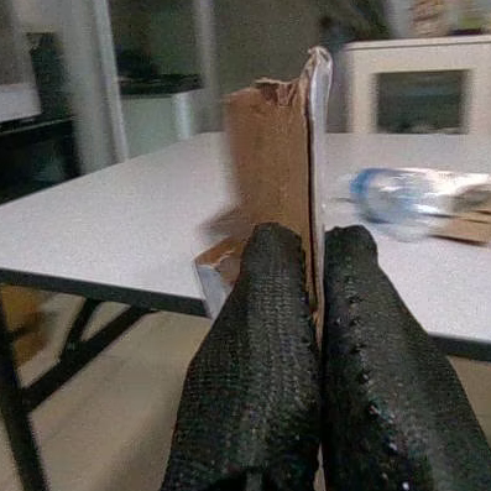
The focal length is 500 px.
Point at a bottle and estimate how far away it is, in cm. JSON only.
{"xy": [391, 197], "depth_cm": 46.9}
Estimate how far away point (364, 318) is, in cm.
6.8
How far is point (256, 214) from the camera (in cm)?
12.9
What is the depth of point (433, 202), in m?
0.47
